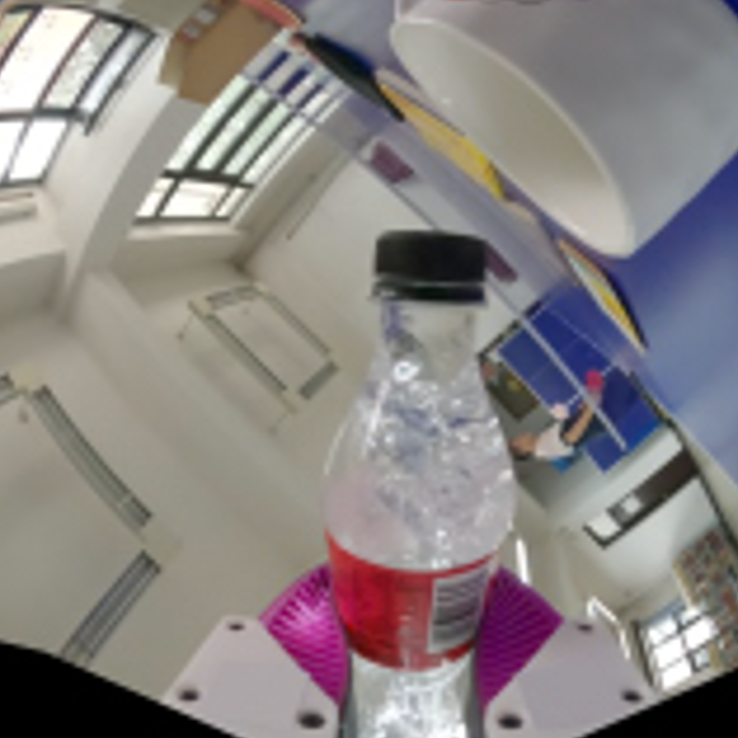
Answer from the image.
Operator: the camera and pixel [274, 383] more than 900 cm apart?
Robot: No
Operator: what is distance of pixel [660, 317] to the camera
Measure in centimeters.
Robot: ~39.4 cm
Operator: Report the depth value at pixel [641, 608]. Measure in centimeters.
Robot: ~669.5 cm
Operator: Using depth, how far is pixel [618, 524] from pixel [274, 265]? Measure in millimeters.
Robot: ~8440 mm
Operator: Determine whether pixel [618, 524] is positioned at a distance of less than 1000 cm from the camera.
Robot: Yes
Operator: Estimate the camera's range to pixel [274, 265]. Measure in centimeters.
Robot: ~678.1 cm
